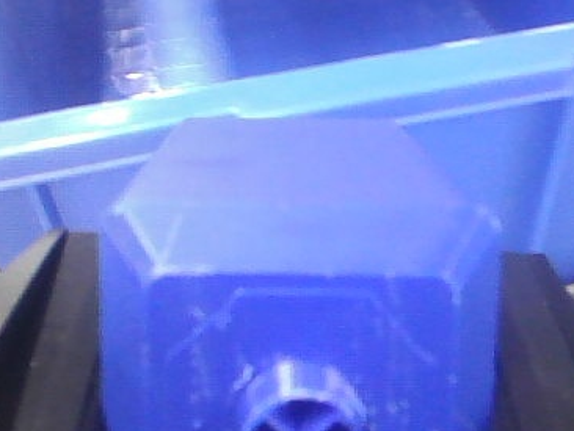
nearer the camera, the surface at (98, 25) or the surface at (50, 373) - The surface at (50, 373).
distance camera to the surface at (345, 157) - 10.0 centimetres.
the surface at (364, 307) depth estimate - 7.6 centimetres.
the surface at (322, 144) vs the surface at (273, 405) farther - The surface at (322, 144).
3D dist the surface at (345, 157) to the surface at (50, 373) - 4.3 centimetres.
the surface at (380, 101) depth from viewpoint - 25.9 centimetres.
